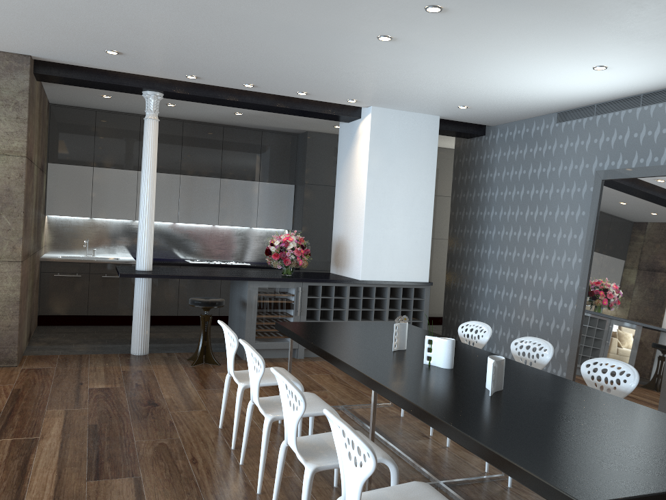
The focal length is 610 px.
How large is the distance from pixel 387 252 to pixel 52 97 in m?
4.75

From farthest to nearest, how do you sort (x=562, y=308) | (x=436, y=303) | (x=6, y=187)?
(x=436, y=303)
(x=562, y=308)
(x=6, y=187)

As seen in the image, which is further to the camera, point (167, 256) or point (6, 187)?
point (167, 256)

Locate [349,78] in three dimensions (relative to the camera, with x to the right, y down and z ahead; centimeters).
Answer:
(16, -167, 590)

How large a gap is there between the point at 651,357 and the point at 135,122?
23.4ft

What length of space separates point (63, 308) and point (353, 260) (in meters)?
3.97

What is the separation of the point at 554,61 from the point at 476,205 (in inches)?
134

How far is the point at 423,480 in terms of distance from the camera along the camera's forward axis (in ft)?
12.4

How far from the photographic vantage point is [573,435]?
8.29 ft

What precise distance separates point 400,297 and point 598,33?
4.03m

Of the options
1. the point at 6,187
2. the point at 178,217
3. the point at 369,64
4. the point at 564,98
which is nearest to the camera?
the point at 369,64

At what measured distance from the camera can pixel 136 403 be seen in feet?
16.3

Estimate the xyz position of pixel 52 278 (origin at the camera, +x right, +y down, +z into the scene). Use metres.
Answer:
(-3.72, 0.38, 8.04)

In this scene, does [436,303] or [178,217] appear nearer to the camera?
[178,217]

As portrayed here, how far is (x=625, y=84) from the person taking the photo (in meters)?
5.49

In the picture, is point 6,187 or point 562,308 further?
point 562,308

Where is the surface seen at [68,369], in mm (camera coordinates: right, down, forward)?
(-2589, 1163, 5930)

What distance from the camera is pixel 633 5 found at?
12.1 ft

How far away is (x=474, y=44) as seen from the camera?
15.2 ft

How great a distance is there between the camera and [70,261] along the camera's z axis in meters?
8.09

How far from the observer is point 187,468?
374 cm

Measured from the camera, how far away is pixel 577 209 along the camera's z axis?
6.49 metres

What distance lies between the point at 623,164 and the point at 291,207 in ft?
16.7
